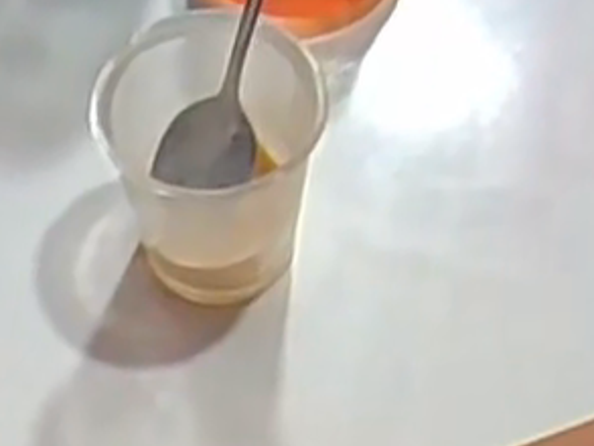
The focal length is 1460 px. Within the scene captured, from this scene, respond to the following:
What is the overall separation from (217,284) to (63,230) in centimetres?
7.7

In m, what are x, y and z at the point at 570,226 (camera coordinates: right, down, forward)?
(0.118, 0.001, 0.647)

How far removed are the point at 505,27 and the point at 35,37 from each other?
227 mm

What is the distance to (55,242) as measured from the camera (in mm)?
634

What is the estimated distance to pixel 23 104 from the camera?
68.2cm

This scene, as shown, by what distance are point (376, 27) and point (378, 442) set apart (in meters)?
0.200

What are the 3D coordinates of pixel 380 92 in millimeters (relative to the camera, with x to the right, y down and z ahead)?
(38, -60, 672)

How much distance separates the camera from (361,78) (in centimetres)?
67.2

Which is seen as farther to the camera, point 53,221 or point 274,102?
point 53,221

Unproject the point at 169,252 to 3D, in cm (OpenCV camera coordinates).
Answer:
(-5.4, 1.2, 61.3)

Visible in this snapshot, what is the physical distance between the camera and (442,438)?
0.610m

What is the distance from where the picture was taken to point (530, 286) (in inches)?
24.91

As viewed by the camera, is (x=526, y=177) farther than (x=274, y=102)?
Yes

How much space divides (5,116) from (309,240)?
0.164m

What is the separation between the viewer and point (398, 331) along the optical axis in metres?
0.620

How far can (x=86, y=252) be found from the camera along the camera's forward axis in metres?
0.627

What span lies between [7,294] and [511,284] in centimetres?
22.5

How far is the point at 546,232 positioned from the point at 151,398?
188mm

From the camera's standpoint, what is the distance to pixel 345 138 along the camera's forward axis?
2.149 ft

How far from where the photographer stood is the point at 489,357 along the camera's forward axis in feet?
2.036
